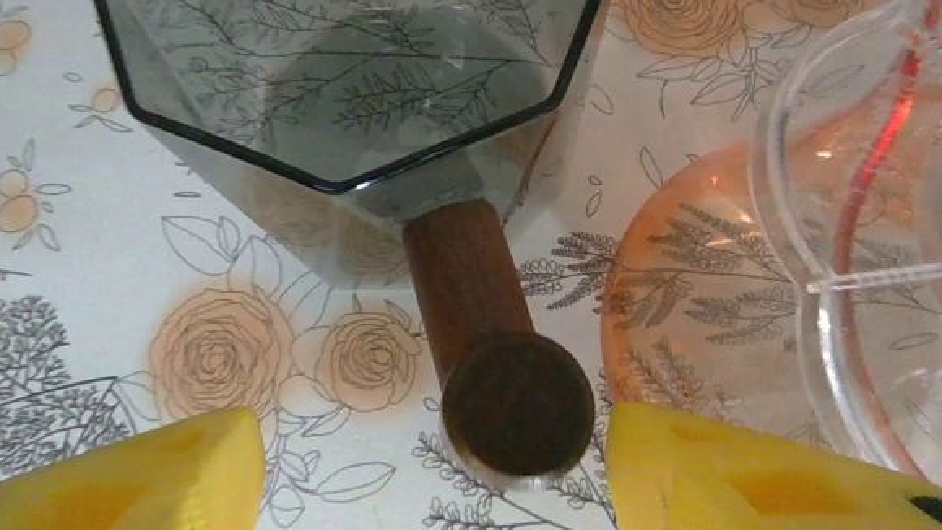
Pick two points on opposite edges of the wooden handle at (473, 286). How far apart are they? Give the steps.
True size: about 1.6 cm
Opposite edges: (417, 303), (515, 274)
Size in the image = sqrt((515 - 417)^2 + (303 - 274)^2) = 102 px
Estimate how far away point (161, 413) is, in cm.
17.0
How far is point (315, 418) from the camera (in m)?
0.17
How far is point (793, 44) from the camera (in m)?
0.19
